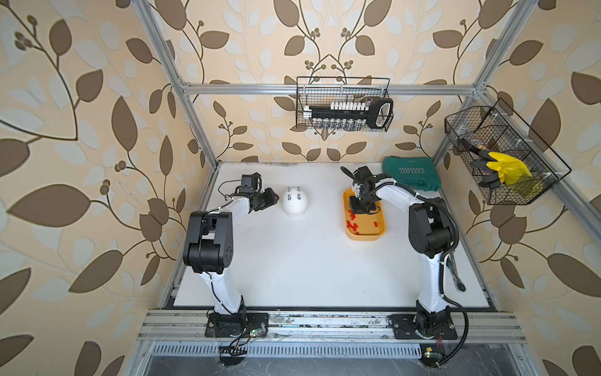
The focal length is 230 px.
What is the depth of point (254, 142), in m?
1.16
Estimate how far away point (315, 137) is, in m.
1.14
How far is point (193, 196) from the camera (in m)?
1.00
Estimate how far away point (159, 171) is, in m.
0.84
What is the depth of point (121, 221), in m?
0.67
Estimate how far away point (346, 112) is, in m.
0.86
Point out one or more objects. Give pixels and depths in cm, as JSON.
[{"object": "socket set rail black", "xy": [356, 115], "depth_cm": 84.8}]
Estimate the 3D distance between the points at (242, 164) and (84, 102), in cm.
69.8
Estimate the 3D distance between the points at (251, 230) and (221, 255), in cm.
48.4
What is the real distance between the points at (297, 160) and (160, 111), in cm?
64.6
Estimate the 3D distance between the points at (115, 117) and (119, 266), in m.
0.42
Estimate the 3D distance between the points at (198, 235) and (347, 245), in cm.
61.3
